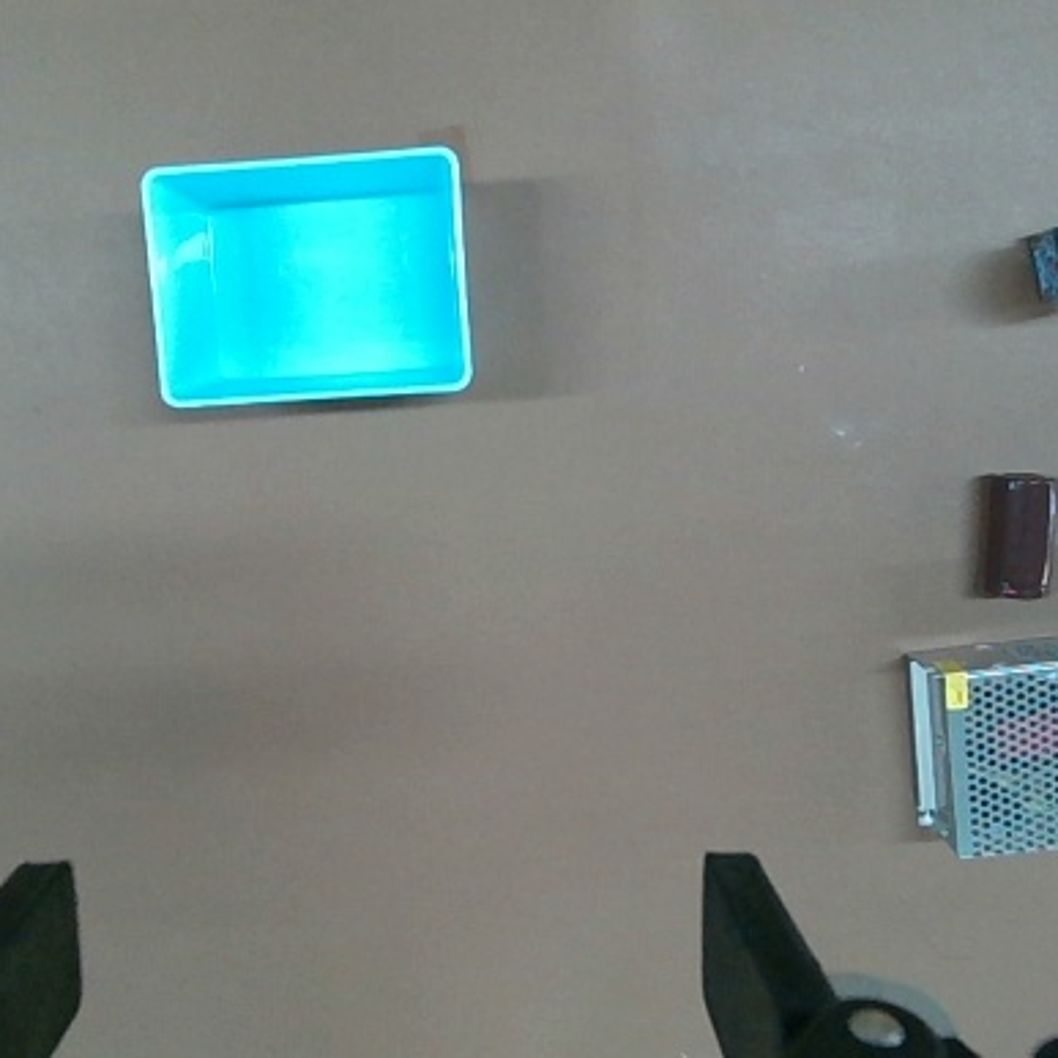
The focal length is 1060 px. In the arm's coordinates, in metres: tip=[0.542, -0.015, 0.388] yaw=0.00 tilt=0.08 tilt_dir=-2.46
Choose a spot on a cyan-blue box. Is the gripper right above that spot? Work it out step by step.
Cyan-blue box: at (313, 386)
Spot straight below the gripper: (490, 494)
Error right in the image ≈ -0.086 m
Error up in the image ≈ 0.060 m
Image right, in the arm's axes = (cos(yaw), sin(yaw)) = (cos(0.00), sin(0.00)) = (1.000, 0.000)
Image up, in the arm's axes = (-sin(yaw), cos(yaw)) = (0.000, 1.000)
Move = error right × image right + error up × image up = -0.086 × (1.000, 0.000) + 0.060 × (0.000, 1.000) = (-0.086, 0.060) m
Goal = tip + move = (0.542, -0.015) + (-0.086, 0.060) = (0.456, 0.045) m
Length of the move = √((-0.086)² + 0.060²) = 0.105 m
Lined up (within 0.02 m)? 0.105 ≥ 0.02, so no
